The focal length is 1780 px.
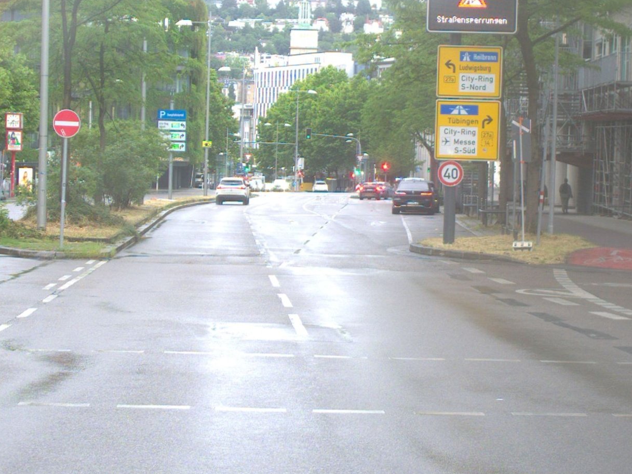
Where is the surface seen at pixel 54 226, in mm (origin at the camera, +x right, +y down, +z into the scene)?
(-6221, -254, 42207)

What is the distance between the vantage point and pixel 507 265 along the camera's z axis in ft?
118

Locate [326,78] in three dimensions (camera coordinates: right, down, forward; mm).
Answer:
(249, -3749, 42282)

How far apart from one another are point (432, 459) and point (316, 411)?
2090 mm

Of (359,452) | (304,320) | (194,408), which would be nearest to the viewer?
(359,452)

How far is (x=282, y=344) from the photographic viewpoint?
58.5 feet

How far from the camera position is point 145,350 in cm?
1682

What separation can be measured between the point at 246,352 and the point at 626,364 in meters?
3.57

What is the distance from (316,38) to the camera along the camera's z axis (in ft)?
138

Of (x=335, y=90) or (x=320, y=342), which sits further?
(x=335, y=90)

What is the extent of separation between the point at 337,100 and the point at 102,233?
6.73 m

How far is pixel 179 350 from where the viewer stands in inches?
667

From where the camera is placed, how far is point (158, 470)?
9858mm

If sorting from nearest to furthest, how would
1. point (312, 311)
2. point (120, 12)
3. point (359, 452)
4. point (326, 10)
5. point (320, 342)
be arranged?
point (359, 452), point (320, 342), point (312, 311), point (326, 10), point (120, 12)

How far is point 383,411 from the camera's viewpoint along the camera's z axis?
12717 mm

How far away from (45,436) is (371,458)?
2071 millimetres

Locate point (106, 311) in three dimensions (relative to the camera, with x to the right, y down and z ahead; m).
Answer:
(-2.60, 0.92, 22.02)

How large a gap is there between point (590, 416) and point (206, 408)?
2.75 meters

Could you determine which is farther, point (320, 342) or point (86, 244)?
point (86, 244)

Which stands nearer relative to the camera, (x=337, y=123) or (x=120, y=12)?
(x=337, y=123)

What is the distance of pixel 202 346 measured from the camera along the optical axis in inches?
683

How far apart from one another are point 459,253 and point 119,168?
17786 mm

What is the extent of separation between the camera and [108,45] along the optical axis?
2322 inches
